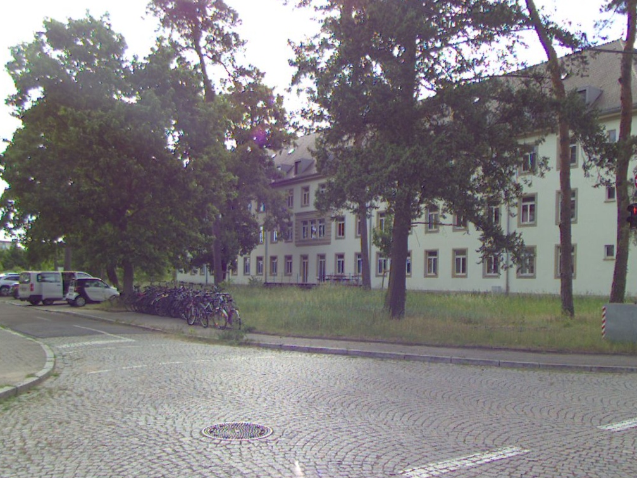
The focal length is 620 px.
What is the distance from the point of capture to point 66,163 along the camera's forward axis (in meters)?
28.2

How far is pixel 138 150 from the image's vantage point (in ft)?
89.4

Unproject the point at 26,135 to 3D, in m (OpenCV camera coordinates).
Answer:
(-12.35, -4.17, 26.04)

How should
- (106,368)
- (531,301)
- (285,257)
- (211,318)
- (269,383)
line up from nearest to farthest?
1. (269,383)
2. (106,368)
3. (211,318)
4. (531,301)
5. (285,257)

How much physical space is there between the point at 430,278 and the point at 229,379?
43.7 meters

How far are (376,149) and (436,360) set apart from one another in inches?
240

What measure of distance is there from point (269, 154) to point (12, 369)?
190 feet

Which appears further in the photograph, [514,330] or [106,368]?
[514,330]

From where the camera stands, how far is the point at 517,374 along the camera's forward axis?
10328 mm

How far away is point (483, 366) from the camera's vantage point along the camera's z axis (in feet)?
36.9

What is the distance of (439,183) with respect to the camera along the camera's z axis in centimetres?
1584

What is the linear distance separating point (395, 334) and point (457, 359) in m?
3.14

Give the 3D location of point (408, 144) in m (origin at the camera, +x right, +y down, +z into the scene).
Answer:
(2.16, -2.19, 15.41)

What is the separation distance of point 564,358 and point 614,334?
9.83 ft

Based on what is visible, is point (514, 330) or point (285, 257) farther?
point (285, 257)

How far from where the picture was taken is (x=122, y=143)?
1028 inches

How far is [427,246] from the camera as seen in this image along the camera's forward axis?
52.0m

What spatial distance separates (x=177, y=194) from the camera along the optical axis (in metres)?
28.5

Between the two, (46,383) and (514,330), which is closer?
(46,383)

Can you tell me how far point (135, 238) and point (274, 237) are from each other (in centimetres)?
4266

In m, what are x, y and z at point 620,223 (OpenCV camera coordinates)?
(8.61, -0.40, 18.24)

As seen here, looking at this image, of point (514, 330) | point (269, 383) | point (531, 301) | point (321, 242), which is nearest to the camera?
point (269, 383)

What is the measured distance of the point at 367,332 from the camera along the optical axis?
15730mm
